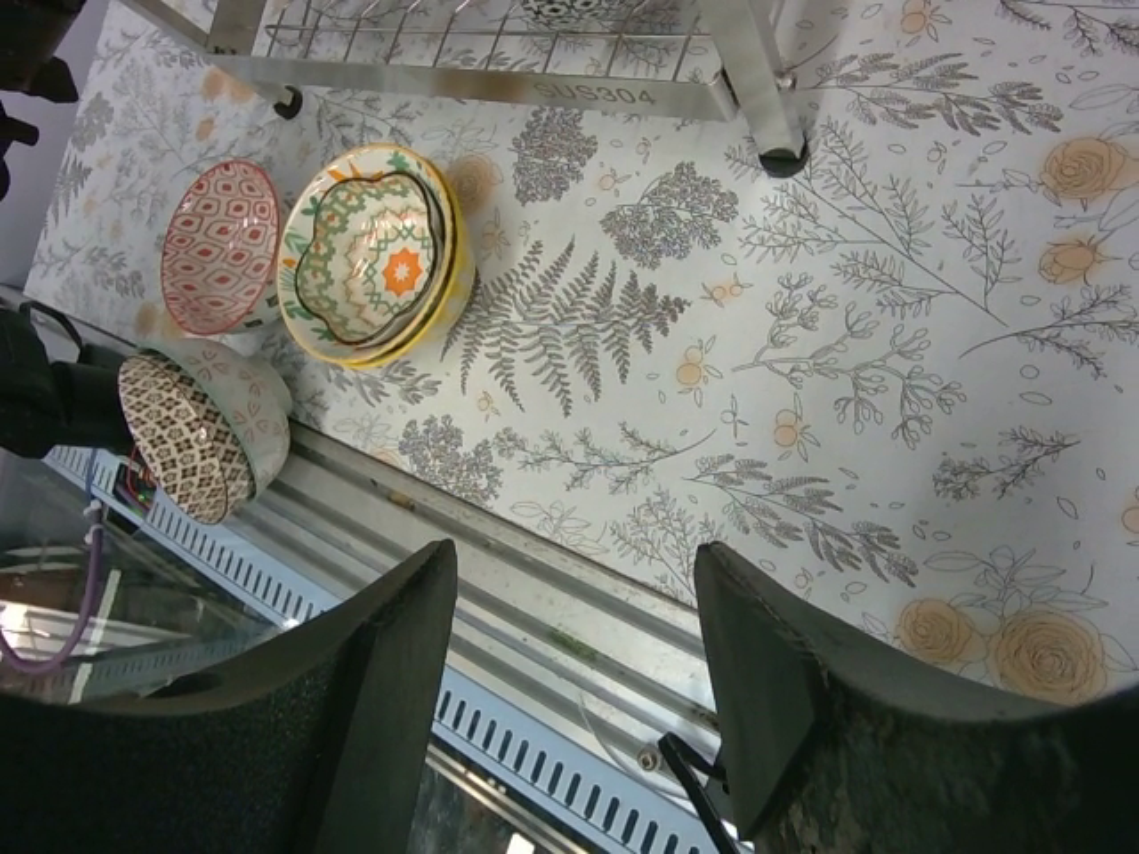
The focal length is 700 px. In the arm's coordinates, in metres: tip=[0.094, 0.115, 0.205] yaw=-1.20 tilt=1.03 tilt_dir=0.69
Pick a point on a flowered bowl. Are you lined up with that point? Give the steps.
Flowered bowl: at (219, 249)
Spot straight below the gripper: (774, 502)
Gap right in the picture ≈ -0.376 m
Gap up in the picture ≈ 0.175 m
Picture right, in the arm's axes = (cos(yaw), sin(yaw)) = (cos(-1.20), sin(-1.20)) = (0.362, -0.932)
Picture up, in the arm's axes = (-sin(yaw), cos(yaw)) = (0.932, 0.362)
Move = gap right × picture right + gap up × picture up = -0.376 × (0.362, -0.932) + 0.175 × (0.932, 0.362) = (0.027, 0.414) m
New position = tip + move = (0.094, 0.115) + (0.027, 0.414) = (0.121, 0.529) m
Distance to move = √(0.027² + 0.414²) = 0.415 m
Lined up (within 0.02 m)? 0.415 ≥ 0.02, so no
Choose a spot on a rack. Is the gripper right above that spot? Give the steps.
Rack: at (698, 61)
Spot straight below the gripper: (774, 502)
Gap right in the picture ≈ -0.036 m
Gap up in the picture ≈ 0.235 m
Picture right, in the arm's axes = (cos(yaw), sin(yaw)) = (cos(-1.20), sin(-1.20)) = (0.362, -0.932)
Picture up, in the arm's axes = (-sin(yaw), cos(yaw)) = (0.932, 0.362)
Move = gap right × picture right + gap up × picture up = -0.036 × (0.362, -0.932) + 0.235 × (0.932, 0.362) = (0.206, 0.119) m
New position = tip + move = (0.094, 0.115) + (0.206, 0.119) = (0.300, 0.234) m
Distance to move = √(0.206² + 0.119²) = 0.238 m
Lined up (within 0.02 m)? 0.238 ≥ 0.02, so no
